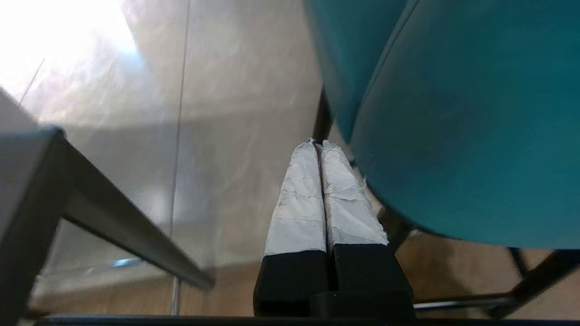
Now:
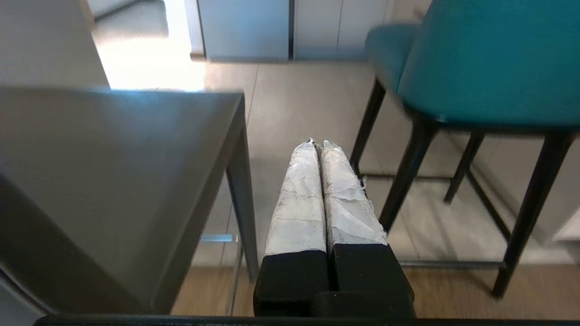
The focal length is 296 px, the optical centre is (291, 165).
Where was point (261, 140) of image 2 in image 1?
[203, 92]
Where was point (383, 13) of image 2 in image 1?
out of view
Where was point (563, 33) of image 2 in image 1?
out of view
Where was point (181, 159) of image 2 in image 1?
out of view
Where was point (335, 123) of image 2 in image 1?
[292, 55]
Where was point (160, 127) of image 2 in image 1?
out of view
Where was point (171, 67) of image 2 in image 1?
out of view
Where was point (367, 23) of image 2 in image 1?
out of view
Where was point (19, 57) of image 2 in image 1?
out of view
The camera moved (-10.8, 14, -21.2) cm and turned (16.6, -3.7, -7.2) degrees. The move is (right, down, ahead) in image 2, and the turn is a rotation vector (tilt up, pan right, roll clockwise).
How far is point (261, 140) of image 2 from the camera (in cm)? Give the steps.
Same point in image 1: (203, 92)
Lens distortion: small
Corrected for the turn = (203, 92) rotated by (-16.6, 3.7, 7.2) degrees = (230, 171)
Parallax in x = 230 - 261 = -31 px
Pixels from centre = 230 - 291 = -61 px
Depth = (focal length * move right - pixels from centre * move ahead) / parallax = (296 * (-10.8) - (-61) * (-21.2)) / (-31) = (-3196.8 - 1293.2) / (-31) = -4490 / (-31) = 144.8 cm
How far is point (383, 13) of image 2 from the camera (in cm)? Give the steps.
Same point in image 1: out of view, so can't triangulate
Depth ~ 214.7 cm
